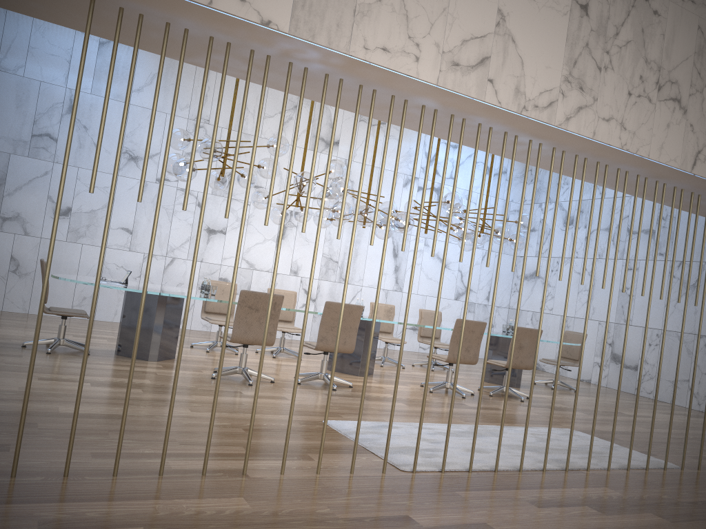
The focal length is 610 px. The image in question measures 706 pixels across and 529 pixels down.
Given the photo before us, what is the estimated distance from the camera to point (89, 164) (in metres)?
10.2

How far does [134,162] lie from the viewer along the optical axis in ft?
34.6

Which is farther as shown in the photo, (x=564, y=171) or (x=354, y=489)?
(x=564, y=171)

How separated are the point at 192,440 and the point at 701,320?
449 centimetres

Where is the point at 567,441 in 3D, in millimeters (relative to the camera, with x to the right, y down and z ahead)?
(2054, 1703, 5867)

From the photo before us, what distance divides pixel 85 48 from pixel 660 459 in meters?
5.76

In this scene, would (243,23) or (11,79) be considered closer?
(243,23)

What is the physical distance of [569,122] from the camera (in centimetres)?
432

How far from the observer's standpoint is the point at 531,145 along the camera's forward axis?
14.8 ft

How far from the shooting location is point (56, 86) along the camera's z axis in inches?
393

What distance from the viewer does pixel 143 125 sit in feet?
34.8

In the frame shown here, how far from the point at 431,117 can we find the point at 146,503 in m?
3.13

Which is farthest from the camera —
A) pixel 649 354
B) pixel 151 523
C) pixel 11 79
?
pixel 649 354

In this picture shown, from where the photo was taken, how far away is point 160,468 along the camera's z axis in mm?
3366

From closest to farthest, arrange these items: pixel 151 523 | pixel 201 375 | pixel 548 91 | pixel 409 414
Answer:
pixel 151 523, pixel 548 91, pixel 409 414, pixel 201 375

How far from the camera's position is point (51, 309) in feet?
22.1

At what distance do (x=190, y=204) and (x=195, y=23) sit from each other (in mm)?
7907

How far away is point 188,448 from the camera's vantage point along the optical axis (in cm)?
393

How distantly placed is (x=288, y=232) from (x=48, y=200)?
420 cm

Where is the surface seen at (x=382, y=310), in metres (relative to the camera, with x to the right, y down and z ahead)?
(0.50, 0.78, 10.42)

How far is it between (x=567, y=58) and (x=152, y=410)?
4.06 meters

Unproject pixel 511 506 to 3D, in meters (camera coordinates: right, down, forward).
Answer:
(0.97, 1.48, 3.73)

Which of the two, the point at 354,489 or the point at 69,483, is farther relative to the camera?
the point at 354,489
